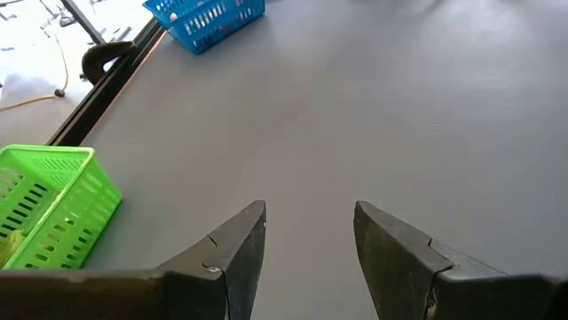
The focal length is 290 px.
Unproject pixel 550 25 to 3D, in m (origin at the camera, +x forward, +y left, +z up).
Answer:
(0.269, -0.249, 0.130)

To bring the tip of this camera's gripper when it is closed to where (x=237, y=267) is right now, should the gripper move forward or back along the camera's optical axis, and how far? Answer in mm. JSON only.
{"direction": "back", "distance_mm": 45}

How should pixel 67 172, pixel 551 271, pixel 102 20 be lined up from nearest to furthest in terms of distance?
pixel 551 271
pixel 67 172
pixel 102 20

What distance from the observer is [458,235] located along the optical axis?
17.9cm

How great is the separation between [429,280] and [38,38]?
4.45 metres

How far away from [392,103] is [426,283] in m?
0.22

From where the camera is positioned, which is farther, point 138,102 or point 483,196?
point 138,102

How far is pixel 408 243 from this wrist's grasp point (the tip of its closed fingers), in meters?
0.04

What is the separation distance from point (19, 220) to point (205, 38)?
0.29m

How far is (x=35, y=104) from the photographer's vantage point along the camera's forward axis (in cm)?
238.7

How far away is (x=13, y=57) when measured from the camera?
10.313 ft

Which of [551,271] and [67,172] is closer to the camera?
[551,271]

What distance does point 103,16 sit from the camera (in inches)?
123.24

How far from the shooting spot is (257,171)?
24.9cm

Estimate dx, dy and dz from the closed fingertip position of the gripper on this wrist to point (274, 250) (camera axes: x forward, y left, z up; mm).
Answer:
(93, 19, -42)

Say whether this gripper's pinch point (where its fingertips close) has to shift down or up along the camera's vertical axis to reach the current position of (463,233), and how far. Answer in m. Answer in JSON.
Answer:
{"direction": "down", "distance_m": 0.025}

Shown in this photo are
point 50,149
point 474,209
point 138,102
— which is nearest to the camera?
point 474,209

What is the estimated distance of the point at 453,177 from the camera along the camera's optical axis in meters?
0.20

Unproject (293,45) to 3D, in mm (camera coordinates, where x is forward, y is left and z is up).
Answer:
(353, -8, 144)

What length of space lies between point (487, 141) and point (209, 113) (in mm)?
259

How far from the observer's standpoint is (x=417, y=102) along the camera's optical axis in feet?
0.83

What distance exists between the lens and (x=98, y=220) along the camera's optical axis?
24.0cm

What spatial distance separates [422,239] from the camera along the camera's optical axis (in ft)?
0.24

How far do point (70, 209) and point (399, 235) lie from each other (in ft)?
0.77

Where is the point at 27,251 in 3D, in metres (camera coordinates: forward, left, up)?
(0.186, 0.169, -0.057)

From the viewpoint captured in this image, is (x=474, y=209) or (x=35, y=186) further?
(x=35, y=186)

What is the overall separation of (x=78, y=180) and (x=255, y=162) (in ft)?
0.45
